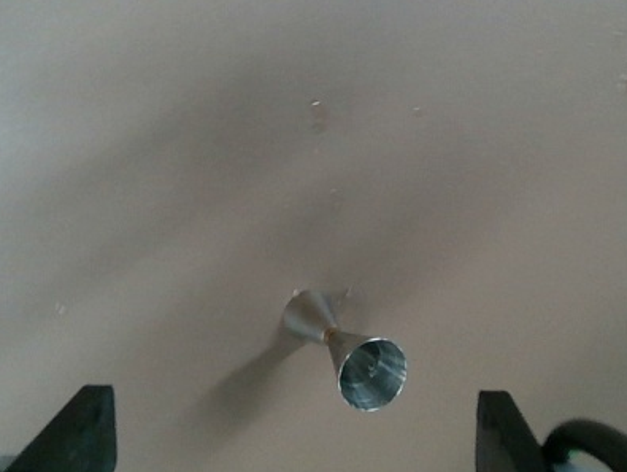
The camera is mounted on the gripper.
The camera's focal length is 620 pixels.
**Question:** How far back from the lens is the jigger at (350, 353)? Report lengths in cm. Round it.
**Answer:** 38 cm

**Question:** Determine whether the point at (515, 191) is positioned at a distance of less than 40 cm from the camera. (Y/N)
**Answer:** N

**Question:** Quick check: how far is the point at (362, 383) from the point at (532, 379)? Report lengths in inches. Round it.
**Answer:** 11 in

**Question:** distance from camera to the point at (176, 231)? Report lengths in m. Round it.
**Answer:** 0.44 m

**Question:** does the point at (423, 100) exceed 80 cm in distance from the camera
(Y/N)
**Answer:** N

